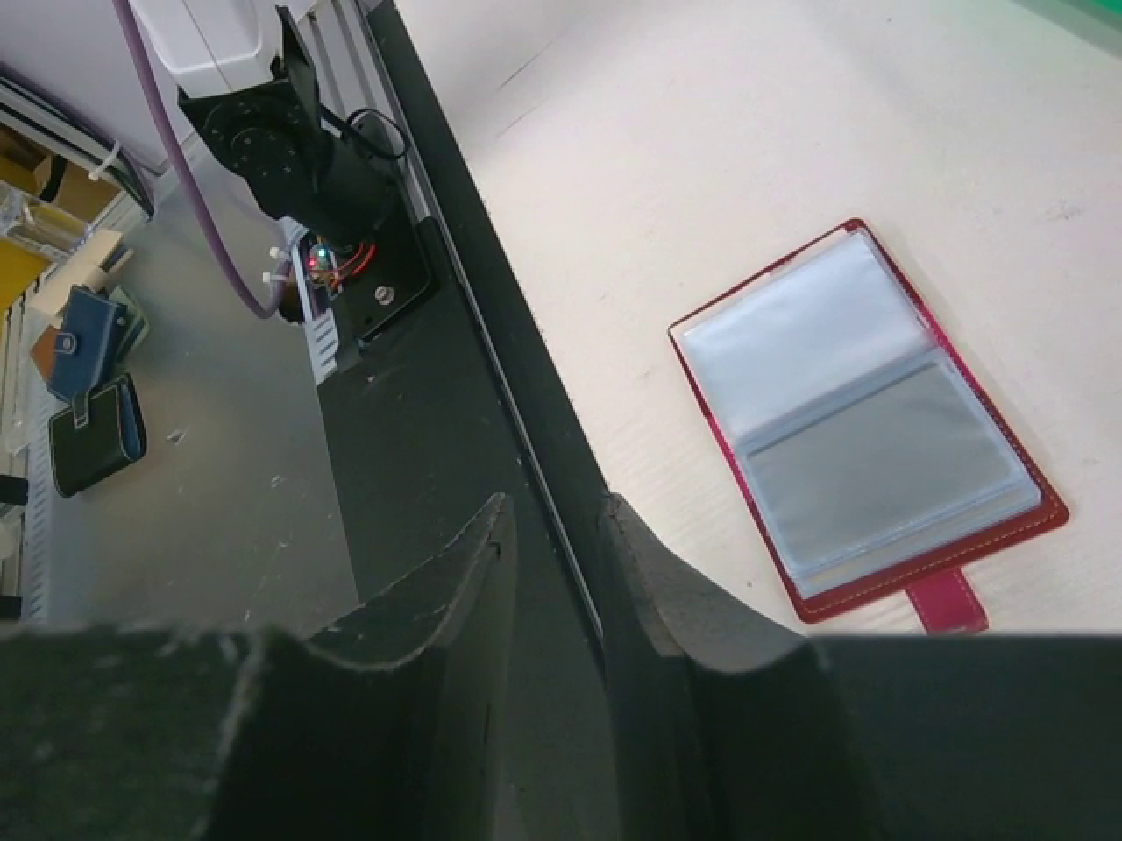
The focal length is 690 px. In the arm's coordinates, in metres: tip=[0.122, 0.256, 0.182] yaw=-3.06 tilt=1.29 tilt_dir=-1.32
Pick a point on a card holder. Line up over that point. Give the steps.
Card holder: at (879, 465)
Spot straight below the gripper: (764, 597)
Offset right in the picture ≈ 0.053 m
Offset up in the picture ≈ 0.047 m
Picture right, in the arm's axes = (cos(yaw), sin(yaw)) = (cos(-3.06), sin(-3.06)) = (-0.997, -0.082)
Picture up, in the arm's axes = (-sin(yaw), cos(yaw)) = (0.082, -0.997)
Move = offset right · picture right + offset up · picture up = 0.053 · (-0.997, -0.082) + 0.047 · (0.082, -0.997) = (-0.049, -0.051) m
New position = tip + move = (0.122, 0.256) + (-0.049, -0.051) = (0.073, 0.205) m
Distance to move = √((-0.049)² + (-0.051)²) = 0.071 m
Lined up to begin with (within 0.02 m)? 0.071 ≥ 0.02, so no
